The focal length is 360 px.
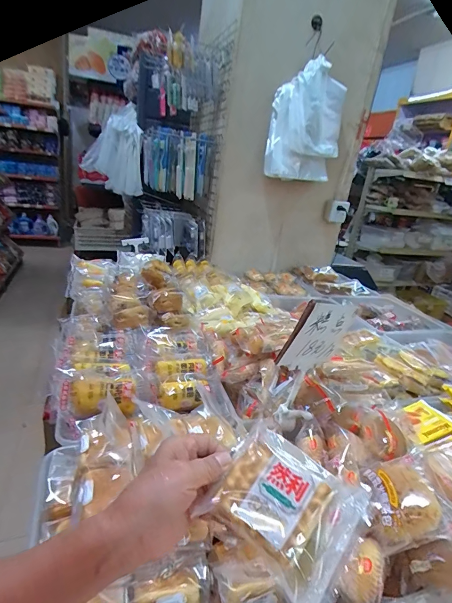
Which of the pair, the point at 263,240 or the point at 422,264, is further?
the point at 422,264

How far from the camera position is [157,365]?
24.81 inches

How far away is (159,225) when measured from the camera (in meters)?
1.12

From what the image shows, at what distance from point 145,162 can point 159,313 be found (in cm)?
46.8

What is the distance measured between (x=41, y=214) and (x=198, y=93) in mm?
1558

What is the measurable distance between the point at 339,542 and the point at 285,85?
0.83 m

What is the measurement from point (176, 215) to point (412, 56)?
120.9 centimetres

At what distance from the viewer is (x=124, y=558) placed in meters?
0.26

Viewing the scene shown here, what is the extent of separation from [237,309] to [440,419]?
0.48 meters

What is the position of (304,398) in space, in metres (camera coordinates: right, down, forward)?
(0.134, 0.164, 0.606)

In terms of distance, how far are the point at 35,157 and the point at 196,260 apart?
31.76 inches

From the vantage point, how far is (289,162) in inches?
36.85

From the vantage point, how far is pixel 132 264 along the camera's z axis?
1.01 meters

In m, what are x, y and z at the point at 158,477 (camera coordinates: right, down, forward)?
(-0.051, 0.133, 0.269)

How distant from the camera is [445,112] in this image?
155.9cm

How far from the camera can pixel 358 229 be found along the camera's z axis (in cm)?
192.6

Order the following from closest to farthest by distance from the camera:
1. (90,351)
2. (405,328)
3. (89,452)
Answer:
1. (89,452)
2. (90,351)
3. (405,328)

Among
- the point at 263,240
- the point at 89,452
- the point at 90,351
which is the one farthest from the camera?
the point at 263,240

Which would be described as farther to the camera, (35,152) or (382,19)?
(35,152)

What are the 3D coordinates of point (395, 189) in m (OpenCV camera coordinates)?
(0.783, -0.518, 1.648)

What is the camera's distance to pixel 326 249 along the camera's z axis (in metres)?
1.26

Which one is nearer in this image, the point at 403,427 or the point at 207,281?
the point at 403,427

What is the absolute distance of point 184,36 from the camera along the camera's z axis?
23.84 inches
